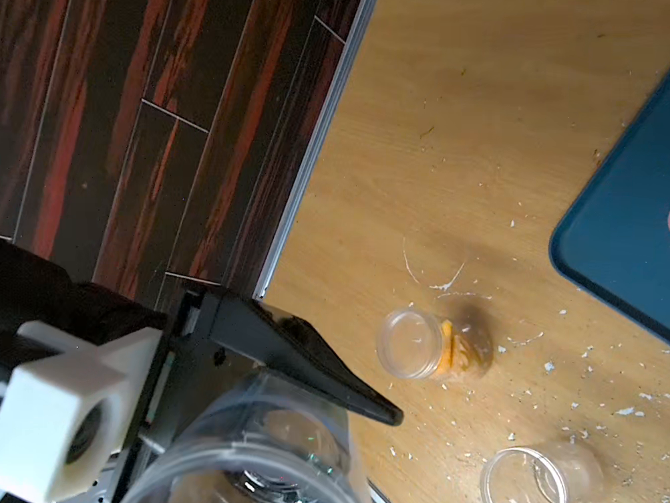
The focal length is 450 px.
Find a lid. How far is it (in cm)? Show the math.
Position in the image: (407, 346)
Opposite edges: (398, 377), (420, 312)
Size in the image = sqrt((420 - 398)^2 + (377 - 312)^2) = 69 px
True size ≈ 6.2 cm
Distance from the camera = focal length * true size / size in the image = 450 * 6.2 / 69 = 40.4 cm
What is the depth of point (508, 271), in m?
0.494
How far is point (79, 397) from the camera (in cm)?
11.5
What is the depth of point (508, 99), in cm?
51.7
